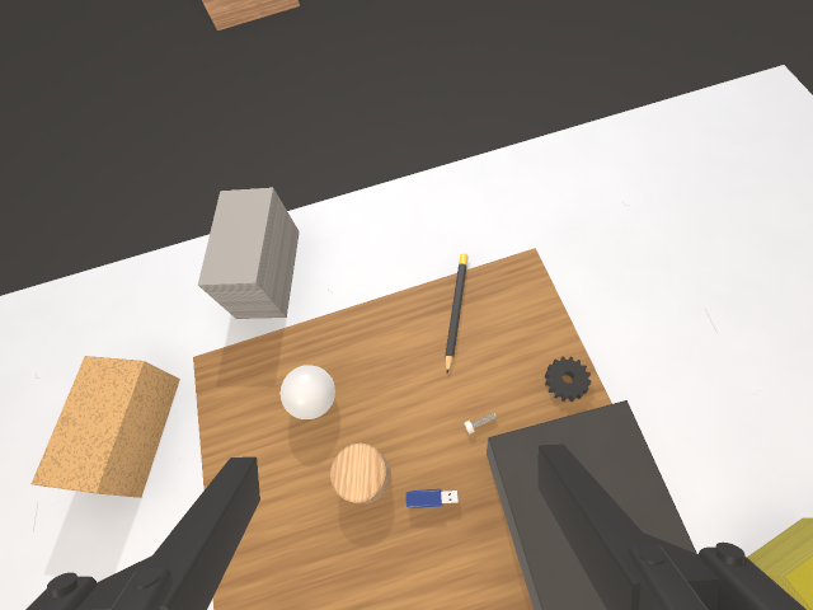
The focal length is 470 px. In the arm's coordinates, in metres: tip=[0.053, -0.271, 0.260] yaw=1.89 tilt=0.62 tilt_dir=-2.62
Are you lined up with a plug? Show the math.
Plug: pixel (430, 498)
Where the gripper would land if lowered vertically: (445, 506)
Offset right in the picture ≈ -0.010 m
Offset up in the picture ≈ 0.005 m
Picture right, in the arm's axes = (cos(yaw), sin(yaw)) = (cos(1.89), sin(1.89)) = (-0.314, 0.949)
Picture up, in the arm's axes = (-sin(yaw), cos(yaw)) = (-0.949, -0.314)
Move = offset right · picture right + offset up · picture up = -0.010 · (-0.314, 0.949) + 0.005 · (-0.949, -0.314) = (-0.002, -0.011) m
Goal = tip + move = (0.053, -0.271) + (-0.002, -0.011) = (0.051, -0.282) m
Distance to move = √((-0.002)² + (-0.011)²) = 0.011 m
Lined up (within 0.02 m)? 0.011 < 0.02, so yes
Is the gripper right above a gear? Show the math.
Gear: pixel (563, 386)
Where the gripper would land if lowered vertically: (445, 506)
Offset right in the picture ≈ 0.097 m
Offset up in the picture ≈ 0.081 m
Picture right, in the arm's axes = (cos(yaw), sin(yaw)) = (cos(1.89), sin(1.89)) = (-0.314, 0.949)
Picture up, in the arm's axes = (-sin(yaw), cos(yaw)) = (-0.949, -0.314)
Move = offset right · picture right + offset up · picture up = 0.097 · (-0.314, 0.949) + 0.081 · (-0.949, -0.314) = (-0.107, 0.067) m
Goal = tip + move = (0.053, -0.271) + (-0.107, 0.067) = (-0.054, -0.204) m
Distance to move = √((-0.107)² + 0.067²) = 0.126 m
Lined up (within 0.02 m)? 0.126 ≥ 0.02, so no
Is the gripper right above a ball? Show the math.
Ball: pixel (308, 392)
Where the gripper would land if lowered vertically: (445, 506)
Offset right in the picture ≈ -0.095 m
Offset up in the picture ≈ 0.082 m
Picture right, in the arm's axes = (cos(yaw), sin(yaw)) = (cos(1.89), sin(1.89)) = (-0.314, 0.949)
Picture up, in the arm's axes = (-sin(yaw), cos(yaw)) = (-0.949, -0.314)
Move = offset right · picture right + offset up · picture up = -0.095 · (-0.314, 0.949) + 0.082 · (-0.949, -0.314) = (-0.048, -0.116) m
Goal = tip + move = (0.053, -0.271) + (-0.048, -0.116) = (0.005, -0.387) m
Distance to move = √((-0.048)² + (-0.116)²) = 0.126 m
Lined up (within 0.02 m)? 0.126 ≥ 0.02, so no
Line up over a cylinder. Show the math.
Cylinder: pixel (360, 474)
Where the gripper would land if lowered vertically: (445, 506)
Offset right in the picture ≈ -0.058 m
Offset up in the picture ≈ 0.022 m
Picture right, in the arm's axes = (cos(yaw), sin(yaw)) = (cos(1.89), sin(1.89)) = (-0.314, 0.949)
Picture up, in the arm's axes = (-sin(yaw), cos(yaw)) = (-0.949, -0.314)
Move = offset right · picture right + offset up · picture up = -0.058 · (-0.314, 0.949) + 0.022 · (-0.949, -0.314) = (-0.003, -0.062) m
Goal = tip + move = (0.053, -0.271) + (-0.003, -0.062) = (0.050, -0.333) m
Distance to move = √((-0.003)² + (-0.062)²) = 0.062 m
Lined up already (within 0.02 m)? 0.062 ≥ 0.02, so no
